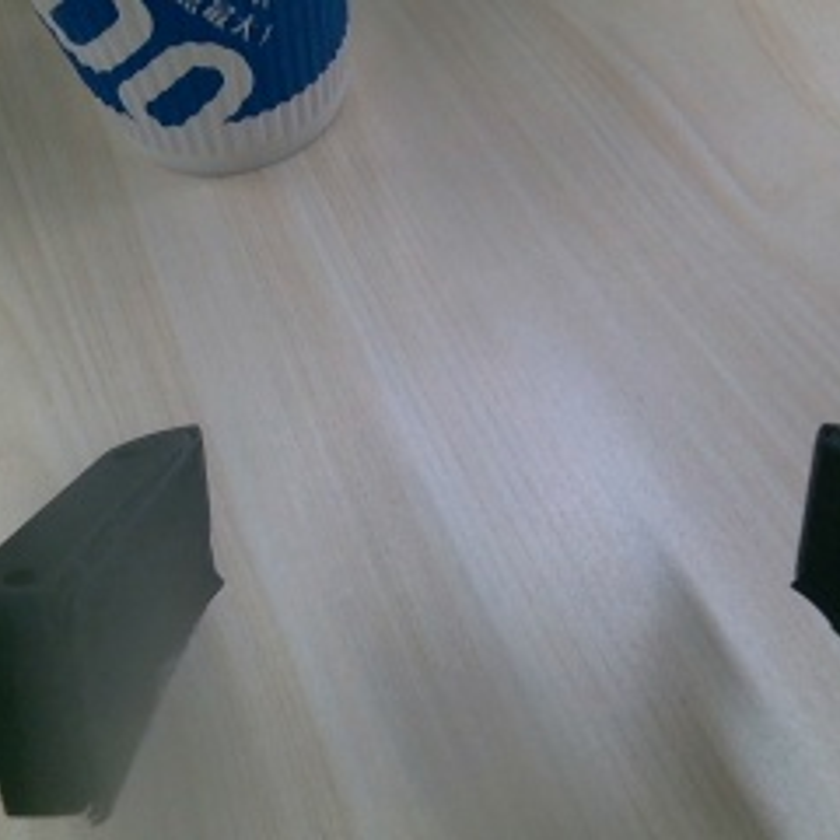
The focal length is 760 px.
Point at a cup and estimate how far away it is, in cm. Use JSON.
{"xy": [211, 75], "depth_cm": 14.7}
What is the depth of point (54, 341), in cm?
15.5
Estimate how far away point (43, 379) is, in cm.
15.1
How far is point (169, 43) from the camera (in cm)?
13.9
